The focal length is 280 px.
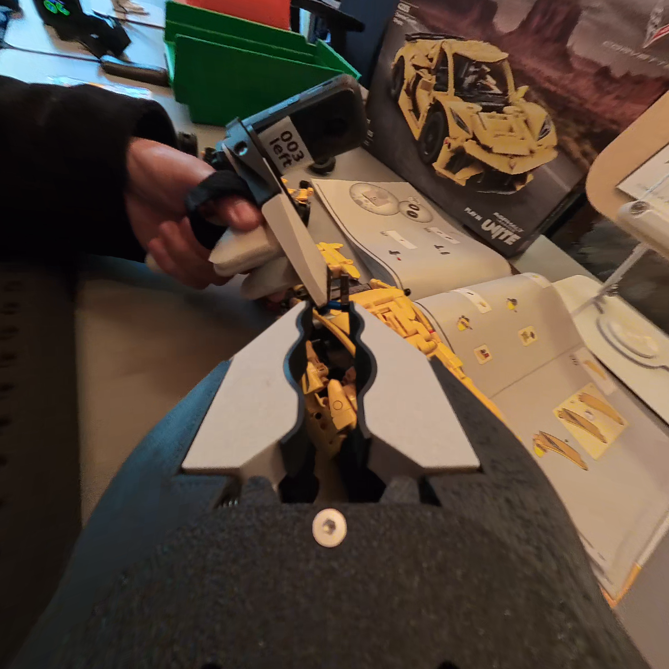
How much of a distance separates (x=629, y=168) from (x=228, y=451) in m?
0.44

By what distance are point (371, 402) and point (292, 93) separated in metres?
0.57

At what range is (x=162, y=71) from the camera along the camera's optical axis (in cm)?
49.9

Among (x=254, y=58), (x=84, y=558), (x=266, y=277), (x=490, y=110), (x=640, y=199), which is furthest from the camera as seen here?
(x=254, y=58)

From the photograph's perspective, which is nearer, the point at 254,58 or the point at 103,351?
the point at 103,351

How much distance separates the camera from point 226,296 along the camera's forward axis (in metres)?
0.26

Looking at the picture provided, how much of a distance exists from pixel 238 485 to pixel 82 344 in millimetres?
218

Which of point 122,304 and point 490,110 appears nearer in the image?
point 122,304

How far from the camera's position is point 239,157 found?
0.512ft

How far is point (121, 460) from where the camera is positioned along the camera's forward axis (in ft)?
0.56

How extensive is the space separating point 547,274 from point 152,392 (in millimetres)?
531

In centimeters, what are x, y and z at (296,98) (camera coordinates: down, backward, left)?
(-17.3, -20.5, 2.8)

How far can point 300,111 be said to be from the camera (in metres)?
0.20

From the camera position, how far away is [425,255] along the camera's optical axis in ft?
1.14

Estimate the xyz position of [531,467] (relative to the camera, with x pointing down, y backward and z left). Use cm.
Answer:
(3.0, -6.3, -4.4)

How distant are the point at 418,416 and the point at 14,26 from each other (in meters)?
0.93

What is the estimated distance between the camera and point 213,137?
0.44m

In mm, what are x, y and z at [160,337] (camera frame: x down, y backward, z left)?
(3, -223, 138)

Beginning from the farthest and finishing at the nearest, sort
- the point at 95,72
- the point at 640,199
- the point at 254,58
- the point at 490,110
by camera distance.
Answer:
the point at 95,72 > the point at 254,58 > the point at 490,110 > the point at 640,199

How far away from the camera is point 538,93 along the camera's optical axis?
0.34 m

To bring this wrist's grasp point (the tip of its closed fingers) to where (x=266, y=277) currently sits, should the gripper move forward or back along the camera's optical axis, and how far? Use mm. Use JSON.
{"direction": "forward", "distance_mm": 34}

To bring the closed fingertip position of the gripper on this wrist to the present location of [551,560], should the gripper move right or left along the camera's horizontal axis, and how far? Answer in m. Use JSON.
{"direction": "right", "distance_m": 0.039}

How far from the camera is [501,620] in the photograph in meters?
0.04

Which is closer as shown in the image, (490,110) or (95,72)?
(490,110)

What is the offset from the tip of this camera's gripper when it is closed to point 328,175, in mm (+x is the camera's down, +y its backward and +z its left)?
(-242, -302, 9)

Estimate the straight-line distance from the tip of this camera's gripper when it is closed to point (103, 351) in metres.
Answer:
0.18

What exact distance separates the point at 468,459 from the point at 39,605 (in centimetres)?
18.9
